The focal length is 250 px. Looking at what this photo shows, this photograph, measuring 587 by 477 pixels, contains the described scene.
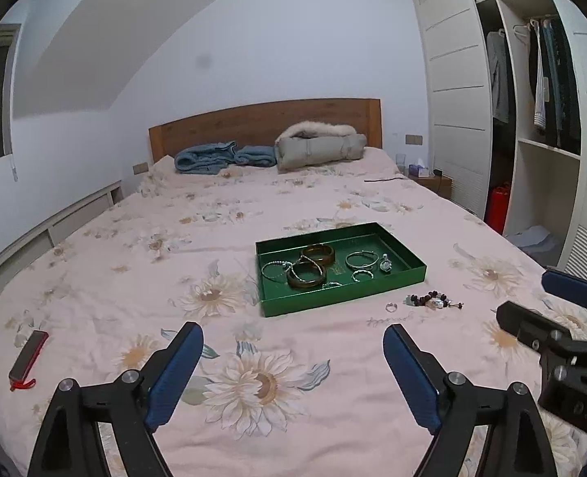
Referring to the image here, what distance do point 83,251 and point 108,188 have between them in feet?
4.64

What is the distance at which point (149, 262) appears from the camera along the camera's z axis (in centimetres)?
58.4

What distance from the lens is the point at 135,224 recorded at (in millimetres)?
909

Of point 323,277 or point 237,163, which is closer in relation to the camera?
point 323,277

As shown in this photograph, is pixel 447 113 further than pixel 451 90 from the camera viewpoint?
Yes

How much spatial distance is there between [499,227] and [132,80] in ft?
9.88

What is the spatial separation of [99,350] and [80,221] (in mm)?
1713

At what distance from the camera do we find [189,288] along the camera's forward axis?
461 millimetres

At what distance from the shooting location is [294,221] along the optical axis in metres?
0.74

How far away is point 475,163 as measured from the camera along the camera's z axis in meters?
1.29

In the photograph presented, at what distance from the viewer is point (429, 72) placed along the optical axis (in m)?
1.52

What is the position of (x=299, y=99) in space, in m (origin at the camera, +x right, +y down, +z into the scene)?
(0.044, -1.039, 1.674)

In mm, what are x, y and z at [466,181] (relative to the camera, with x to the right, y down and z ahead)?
(1202, -417, 1421)

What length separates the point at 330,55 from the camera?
154.4 cm

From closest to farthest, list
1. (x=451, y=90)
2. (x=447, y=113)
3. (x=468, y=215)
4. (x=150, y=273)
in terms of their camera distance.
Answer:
(x=150, y=273), (x=468, y=215), (x=451, y=90), (x=447, y=113)

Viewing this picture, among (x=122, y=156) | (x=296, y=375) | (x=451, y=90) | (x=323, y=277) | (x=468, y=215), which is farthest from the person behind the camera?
(x=122, y=156)

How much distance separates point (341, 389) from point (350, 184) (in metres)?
0.97

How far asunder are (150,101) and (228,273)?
1.97 m

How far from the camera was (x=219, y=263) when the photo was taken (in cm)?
54.3

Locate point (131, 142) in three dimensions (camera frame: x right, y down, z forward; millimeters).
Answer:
(-1411, -867, 1755)

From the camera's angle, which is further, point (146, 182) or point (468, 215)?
point (146, 182)

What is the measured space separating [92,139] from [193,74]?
984 millimetres

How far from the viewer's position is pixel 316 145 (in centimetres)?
138.0
